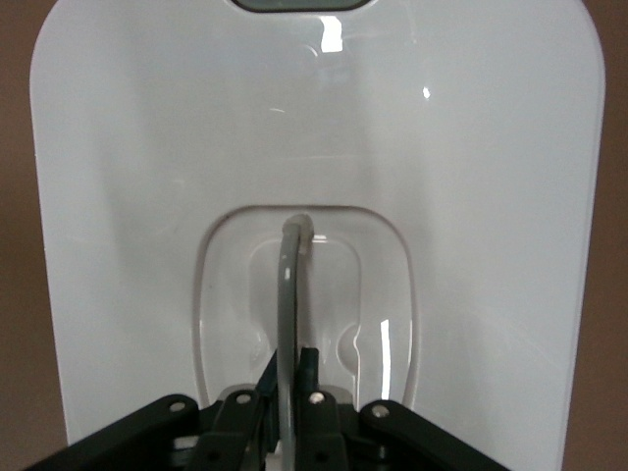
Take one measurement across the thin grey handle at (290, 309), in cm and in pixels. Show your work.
Physical size ~ 9.7 cm
Edges: (280, 440), (298, 214)
Size in pixels = sqrt((298 - 280)**2 + (440 - 214)**2) = 227 px
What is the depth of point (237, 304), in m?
0.190
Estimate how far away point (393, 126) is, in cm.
17.1
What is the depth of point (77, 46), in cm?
17.6
